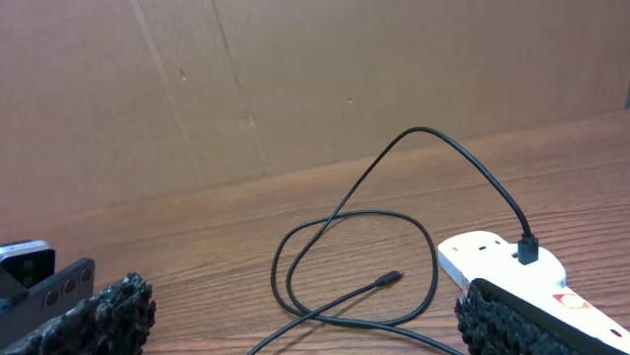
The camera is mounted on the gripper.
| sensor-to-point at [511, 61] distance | 54.0 cm. |
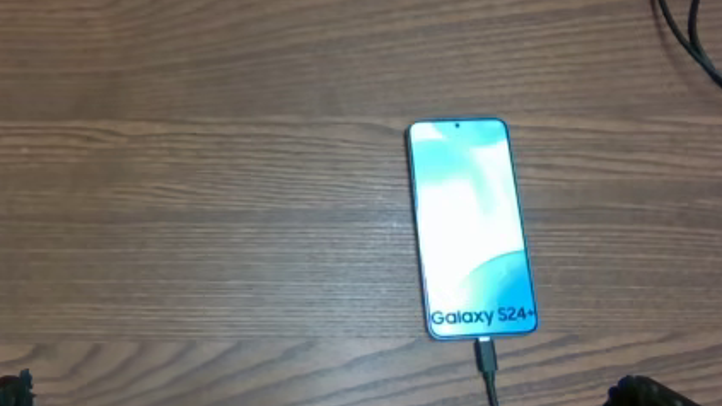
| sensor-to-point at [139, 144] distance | 39.2 cm. |
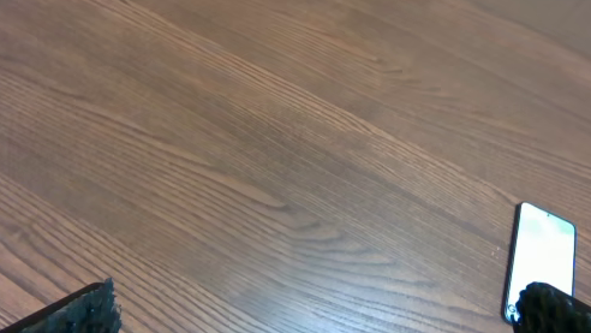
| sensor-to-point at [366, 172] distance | 47.3 cm. |
